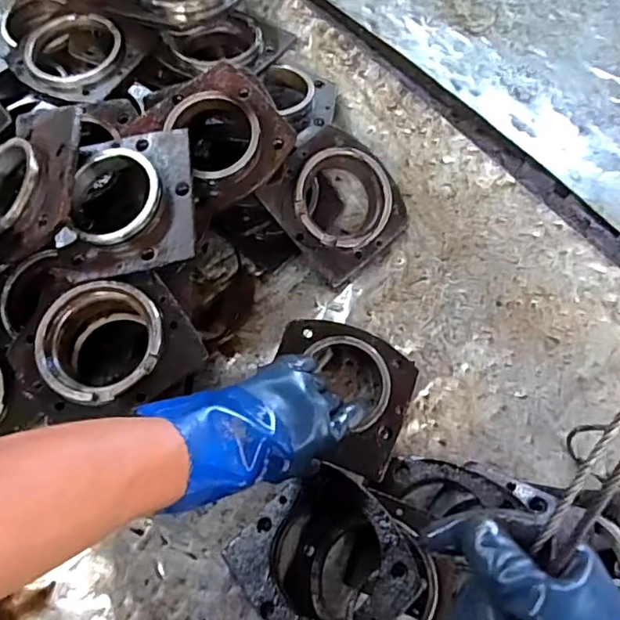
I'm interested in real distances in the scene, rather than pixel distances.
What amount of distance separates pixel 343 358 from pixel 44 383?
30.7 cm

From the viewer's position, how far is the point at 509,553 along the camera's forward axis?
1.080 feet

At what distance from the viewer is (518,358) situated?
2.099 feet

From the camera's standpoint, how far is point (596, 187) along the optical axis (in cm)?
74.5

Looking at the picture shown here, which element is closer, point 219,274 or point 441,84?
point 219,274

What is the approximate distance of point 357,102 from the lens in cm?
72.7

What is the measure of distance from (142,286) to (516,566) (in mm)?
403

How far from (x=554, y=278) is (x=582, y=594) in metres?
0.418

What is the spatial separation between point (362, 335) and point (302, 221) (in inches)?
5.87

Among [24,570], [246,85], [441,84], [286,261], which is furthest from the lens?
[441,84]

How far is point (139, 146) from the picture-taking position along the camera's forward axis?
0.578 meters

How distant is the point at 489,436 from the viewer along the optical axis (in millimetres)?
615

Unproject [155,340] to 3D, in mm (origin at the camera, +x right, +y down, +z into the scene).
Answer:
(-146, 29, 523)

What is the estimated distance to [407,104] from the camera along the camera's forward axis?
711 mm

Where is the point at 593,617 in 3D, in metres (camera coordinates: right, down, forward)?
(0.157, 0.170, 0.306)

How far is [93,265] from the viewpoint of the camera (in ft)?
1.825

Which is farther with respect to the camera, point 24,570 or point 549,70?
point 549,70

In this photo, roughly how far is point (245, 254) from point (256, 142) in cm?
15.2

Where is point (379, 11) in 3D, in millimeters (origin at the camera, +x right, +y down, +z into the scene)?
(102, -440, 814)

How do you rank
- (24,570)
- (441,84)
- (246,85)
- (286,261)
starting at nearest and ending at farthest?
1. (24,570)
2. (246,85)
3. (286,261)
4. (441,84)

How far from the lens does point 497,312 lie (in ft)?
2.144

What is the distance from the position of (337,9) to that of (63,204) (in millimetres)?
534

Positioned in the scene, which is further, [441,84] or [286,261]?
[441,84]
